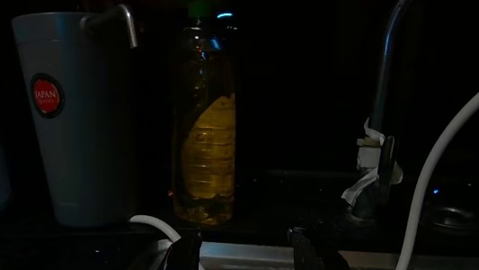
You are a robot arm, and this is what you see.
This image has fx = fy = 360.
Teleop here, how wide is the bottle so I can set the jaws?
A) 3.1 inches
B) 5.9 inches
C) 1.7 inches
D) 11.0 inches
A) 3.1 inches
Next: overall length of the bottle.
A) 17.8 inches
B) 64.3 inches
C) 33.8 inches
D) 9.3 inches
D) 9.3 inches
